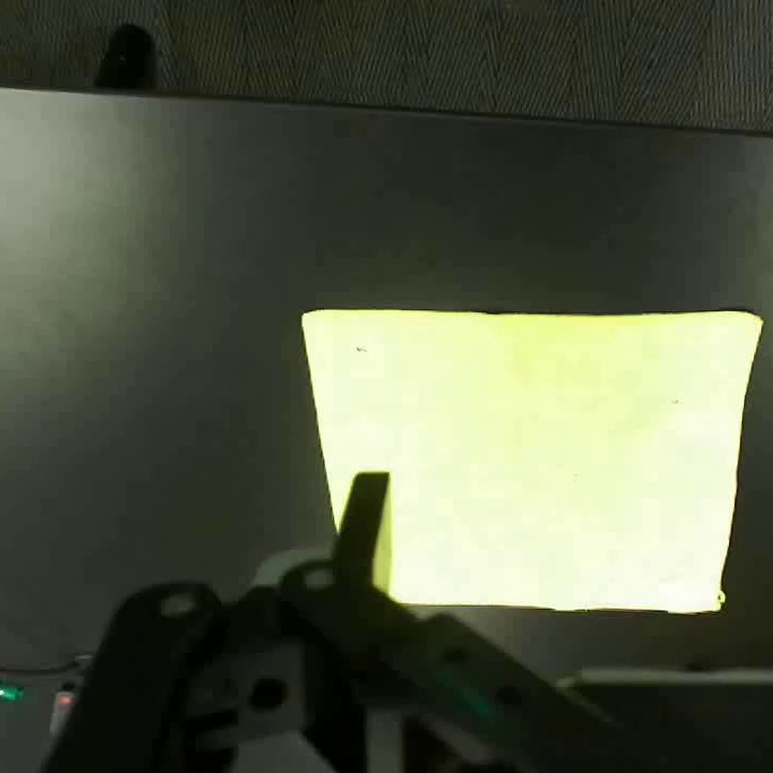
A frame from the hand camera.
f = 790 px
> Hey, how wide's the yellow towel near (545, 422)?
36 centimetres.
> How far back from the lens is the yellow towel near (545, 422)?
67 centimetres.
